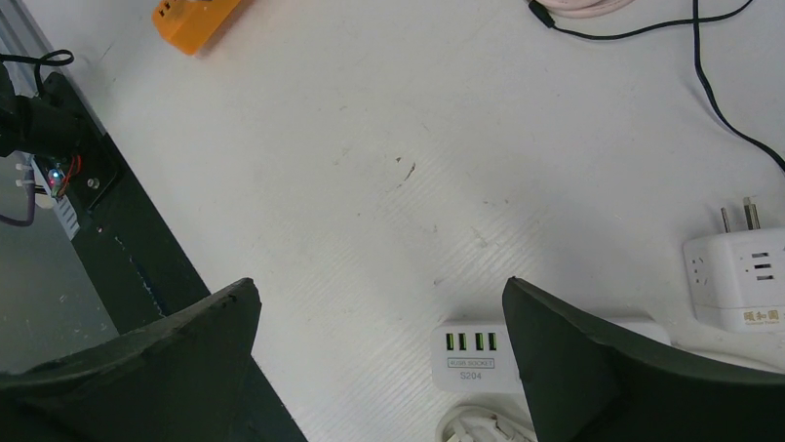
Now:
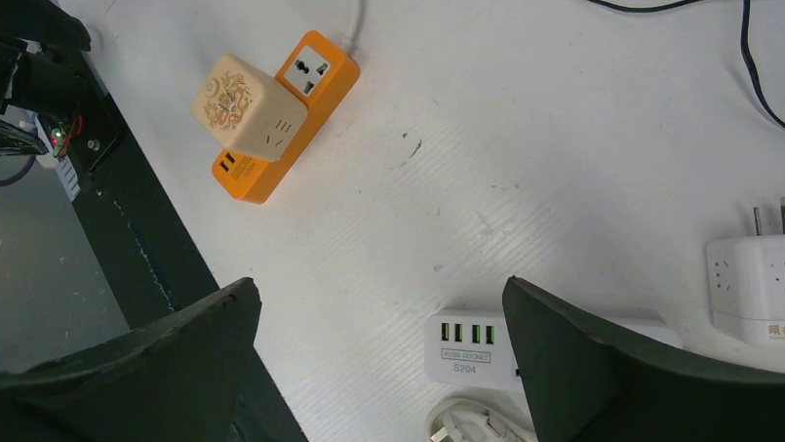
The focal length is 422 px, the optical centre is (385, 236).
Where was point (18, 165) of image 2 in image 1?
[18, 204]
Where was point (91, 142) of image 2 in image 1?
[90, 181]
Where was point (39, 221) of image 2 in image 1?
[37, 262]
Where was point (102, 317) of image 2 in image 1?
hidden
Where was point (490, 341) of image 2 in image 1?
[492, 348]
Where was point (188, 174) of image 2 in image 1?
[189, 207]
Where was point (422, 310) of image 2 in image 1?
[426, 324]
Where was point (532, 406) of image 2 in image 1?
on the gripper
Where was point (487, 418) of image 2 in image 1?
[495, 421]
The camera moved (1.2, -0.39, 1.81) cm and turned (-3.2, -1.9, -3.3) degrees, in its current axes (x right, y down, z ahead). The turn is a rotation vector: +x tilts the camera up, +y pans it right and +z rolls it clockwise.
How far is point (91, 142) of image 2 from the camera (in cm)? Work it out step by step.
Same point in image 1: (90, 181)
Lens distortion: small
Without the rotation = (90, 181) rotated by (3.2, 1.9, 3.3) degrees = (112, 142)
Disparity in x = 112 - 91 = 21 px
Pixels from centre = 112 - 385 = -273 px
Depth = (focal length · move right - pixels from centre · move ahead) / disparity = (422 · 1.2 - (-273) · 1.81) / 21 = (506.4 - (-494.13)) / 21 = 1000.53 / 21 = 47.6 cm
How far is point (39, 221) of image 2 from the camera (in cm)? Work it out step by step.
Same point in image 1: (37, 262)
Lens distortion: small
Without the rotation = (37, 262) rotated by (3.2, 1.9, 3.3) degrees = (60, 219)
Disparity in x = 60 - 39 = 21 px
Pixels from centre = 60 - 385 = -325 px
Depth = (focal length · move right - pixels from centre · move ahead) / disparity = (422 · 1.2 - (-325) · 1.81) / 21 = (506.4 - (-588.25)) / 21 = 1094.65 / 21 = 52.1 cm
